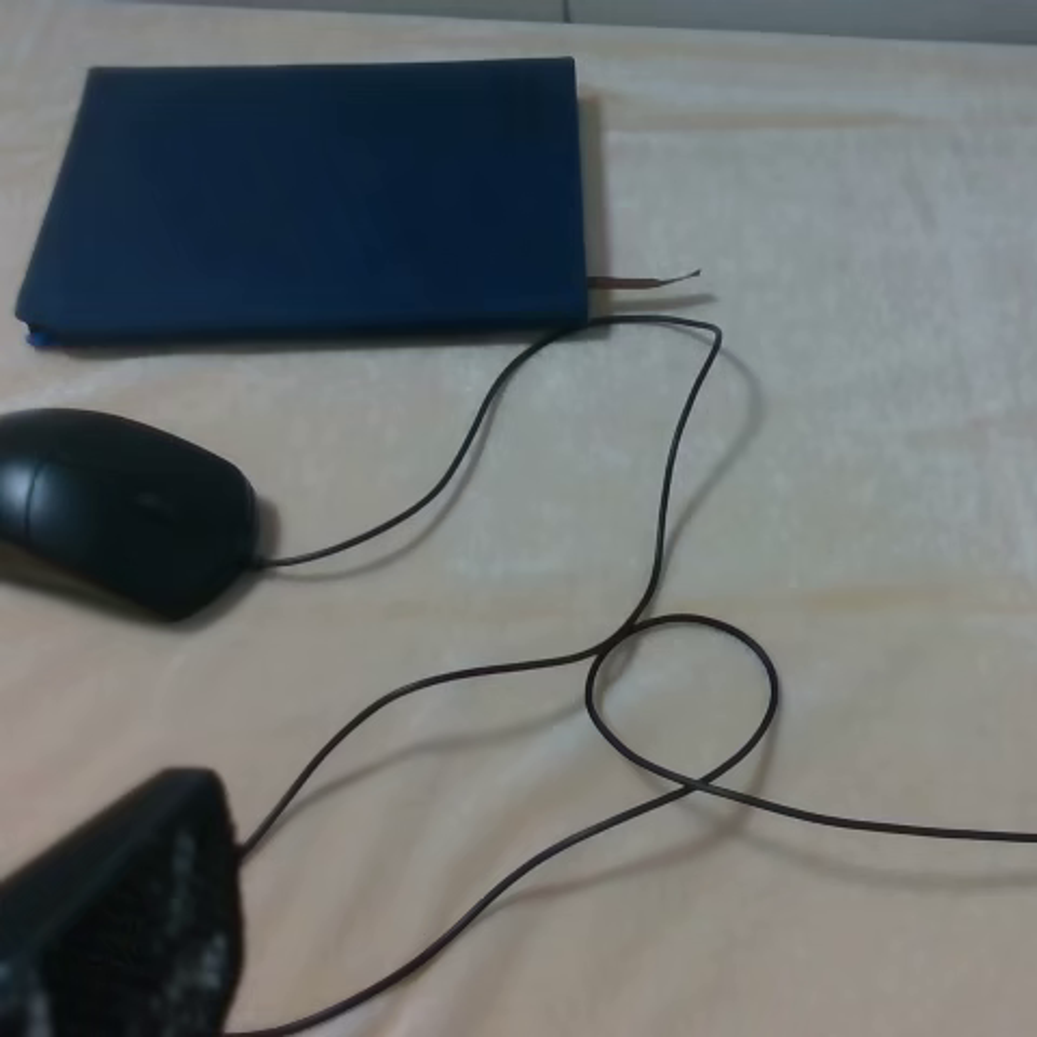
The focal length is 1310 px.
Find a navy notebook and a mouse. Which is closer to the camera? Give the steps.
Navy notebook: at (305, 199), depth ≈ 53.3 cm
Mouse: at (117, 506), depth ≈ 41.6 cm
Comparison: 41.6 < 53.3
Closer to the camera: mouse
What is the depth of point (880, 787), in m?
0.394
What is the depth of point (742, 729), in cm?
40.4
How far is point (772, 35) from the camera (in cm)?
64.2
